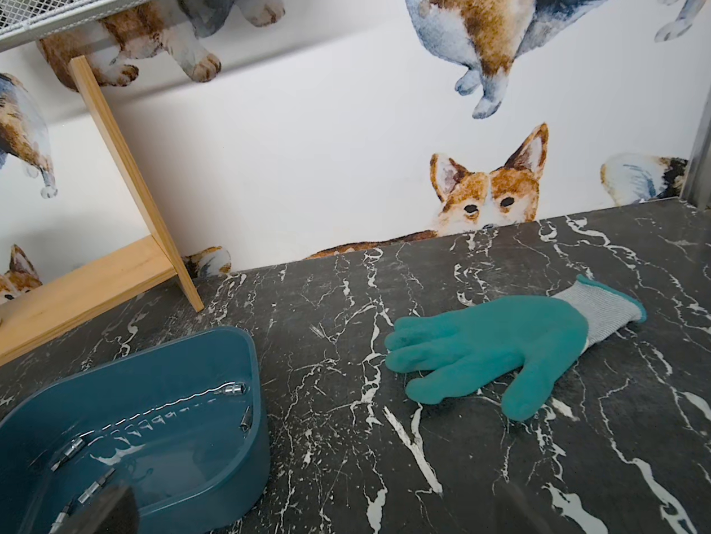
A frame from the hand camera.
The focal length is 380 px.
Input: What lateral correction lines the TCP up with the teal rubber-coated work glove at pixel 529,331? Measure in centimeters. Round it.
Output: 19 centimeters to the right
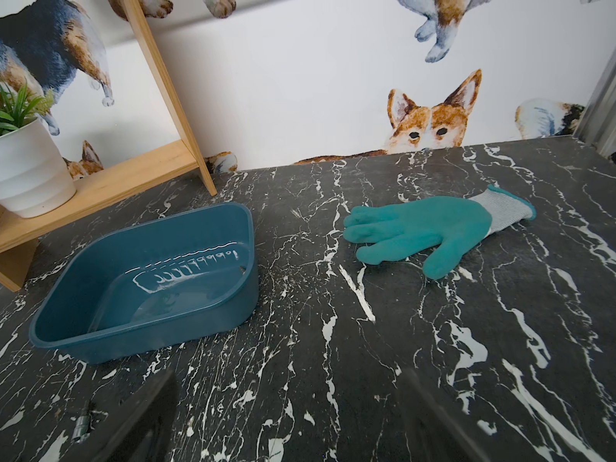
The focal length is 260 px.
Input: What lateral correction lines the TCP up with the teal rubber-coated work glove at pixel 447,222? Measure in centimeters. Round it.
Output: 19 centimeters to the right
